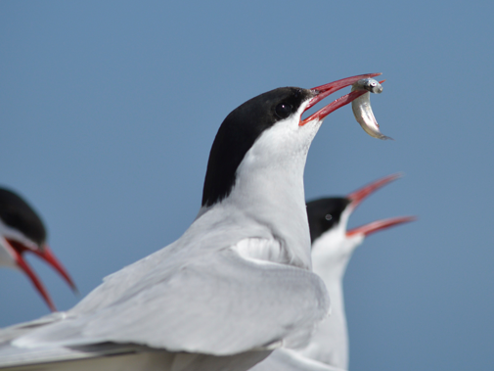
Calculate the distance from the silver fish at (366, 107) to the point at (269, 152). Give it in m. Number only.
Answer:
0.053
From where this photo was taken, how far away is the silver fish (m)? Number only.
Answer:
0.411
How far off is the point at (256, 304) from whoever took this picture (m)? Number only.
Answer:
0.307
